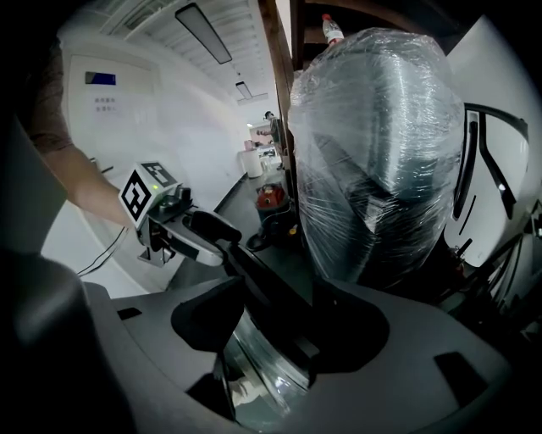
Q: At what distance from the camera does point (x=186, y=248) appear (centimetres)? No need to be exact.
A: 15 cm
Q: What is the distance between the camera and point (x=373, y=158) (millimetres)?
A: 223 mm
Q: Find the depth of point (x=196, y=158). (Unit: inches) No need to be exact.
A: 58 in
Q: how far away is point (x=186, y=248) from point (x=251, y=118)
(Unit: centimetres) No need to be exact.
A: 541 cm
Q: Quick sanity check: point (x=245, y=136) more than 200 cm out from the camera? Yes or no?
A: yes
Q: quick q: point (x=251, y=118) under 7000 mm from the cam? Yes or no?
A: yes
